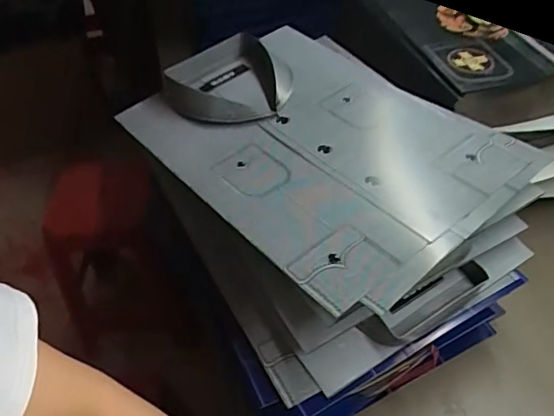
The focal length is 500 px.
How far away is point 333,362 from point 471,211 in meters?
0.192

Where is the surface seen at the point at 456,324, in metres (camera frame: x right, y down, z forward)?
(0.180, 0.117, 0.506)

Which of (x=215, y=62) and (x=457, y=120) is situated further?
(x=215, y=62)

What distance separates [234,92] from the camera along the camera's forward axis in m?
0.659

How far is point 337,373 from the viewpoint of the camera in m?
0.459

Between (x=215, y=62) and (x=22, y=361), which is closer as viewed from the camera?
(x=22, y=361)

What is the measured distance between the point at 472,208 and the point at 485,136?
12.2cm

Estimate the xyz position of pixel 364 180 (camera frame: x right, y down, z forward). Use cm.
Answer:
(8.8, -2.8, 51.3)

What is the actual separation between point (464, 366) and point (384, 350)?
16.9 centimetres

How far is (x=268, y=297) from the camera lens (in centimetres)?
48.9

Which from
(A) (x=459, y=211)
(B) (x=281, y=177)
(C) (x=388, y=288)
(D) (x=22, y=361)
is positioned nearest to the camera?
(D) (x=22, y=361)

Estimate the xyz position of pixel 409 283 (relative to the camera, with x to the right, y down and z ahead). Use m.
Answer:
(0.109, 0.062, 0.414)

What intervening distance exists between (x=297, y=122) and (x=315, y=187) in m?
0.110

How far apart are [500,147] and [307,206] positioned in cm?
22.5

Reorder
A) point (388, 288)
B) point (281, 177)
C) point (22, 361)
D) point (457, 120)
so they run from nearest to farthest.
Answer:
point (22, 361) < point (388, 288) < point (281, 177) < point (457, 120)

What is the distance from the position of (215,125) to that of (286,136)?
3.49 inches

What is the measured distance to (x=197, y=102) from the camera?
24.09 inches

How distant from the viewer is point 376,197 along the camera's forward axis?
48.9 cm

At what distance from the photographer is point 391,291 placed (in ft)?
1.348

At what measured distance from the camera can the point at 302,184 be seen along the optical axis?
1.681 ft

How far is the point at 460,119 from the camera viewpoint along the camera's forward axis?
1.933 feet

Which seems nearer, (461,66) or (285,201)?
(285,201)

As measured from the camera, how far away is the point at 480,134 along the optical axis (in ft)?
1.848
